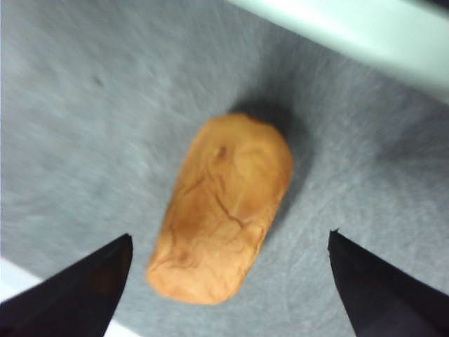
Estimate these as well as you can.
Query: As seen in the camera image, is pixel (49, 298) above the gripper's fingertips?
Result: No.
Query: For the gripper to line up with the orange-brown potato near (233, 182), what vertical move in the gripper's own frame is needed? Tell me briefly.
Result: Estimate: 2.2 cm up.
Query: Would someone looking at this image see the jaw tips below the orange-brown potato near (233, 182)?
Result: Yes.
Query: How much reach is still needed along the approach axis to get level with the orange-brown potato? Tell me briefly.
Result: Roughly 0.9 cm.
